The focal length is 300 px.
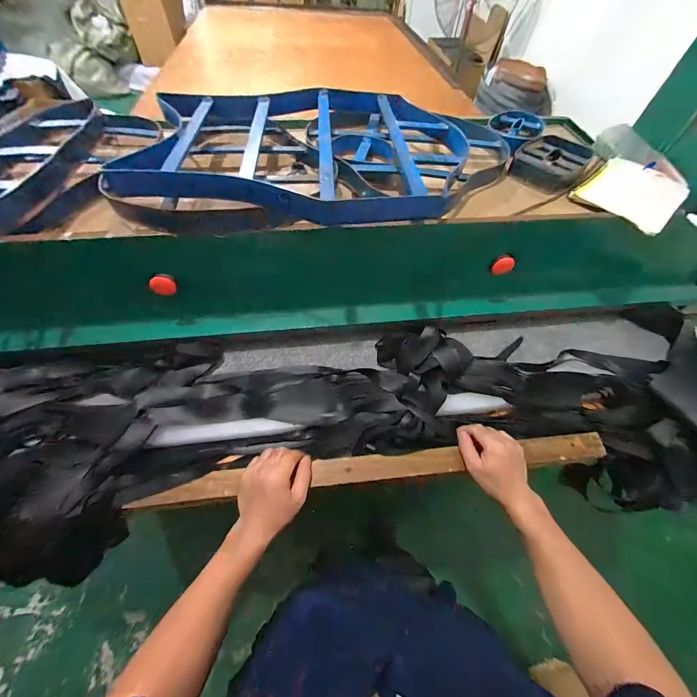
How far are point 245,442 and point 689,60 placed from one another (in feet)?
3.996

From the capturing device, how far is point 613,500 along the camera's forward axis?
622 millimetres

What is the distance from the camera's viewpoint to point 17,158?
1.534 ft

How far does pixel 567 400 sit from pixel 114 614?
1683mm

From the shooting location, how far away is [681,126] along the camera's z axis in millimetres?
677

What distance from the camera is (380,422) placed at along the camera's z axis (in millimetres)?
510

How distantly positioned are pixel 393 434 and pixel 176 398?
37.0 cm

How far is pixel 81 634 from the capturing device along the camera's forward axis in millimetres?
1101

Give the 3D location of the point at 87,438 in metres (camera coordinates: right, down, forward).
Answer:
(-0.411, 0.142, 0.473)

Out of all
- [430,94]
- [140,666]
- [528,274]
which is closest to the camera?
[140,666]

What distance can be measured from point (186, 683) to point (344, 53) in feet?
8.433

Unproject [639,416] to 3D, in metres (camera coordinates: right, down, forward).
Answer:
(0.538, 0.125, 0.555)

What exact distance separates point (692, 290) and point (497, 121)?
57.7cm

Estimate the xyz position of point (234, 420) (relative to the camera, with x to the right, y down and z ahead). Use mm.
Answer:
(-196, 124, 518)

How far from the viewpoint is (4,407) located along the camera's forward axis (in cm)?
48.1

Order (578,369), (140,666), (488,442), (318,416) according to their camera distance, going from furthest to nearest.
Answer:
(578,369)
(318,416)
(488,442)
(140,666)

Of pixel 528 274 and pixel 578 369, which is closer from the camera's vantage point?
pixel 578 369

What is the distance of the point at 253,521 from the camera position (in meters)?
0.398

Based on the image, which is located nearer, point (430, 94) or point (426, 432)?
point (426, 432)

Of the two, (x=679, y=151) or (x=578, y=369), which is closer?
(x=578, y=369)

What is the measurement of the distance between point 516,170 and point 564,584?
0.654 metres

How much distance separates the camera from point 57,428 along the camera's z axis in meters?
0.493

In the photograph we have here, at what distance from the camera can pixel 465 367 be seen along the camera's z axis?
1.818 feet
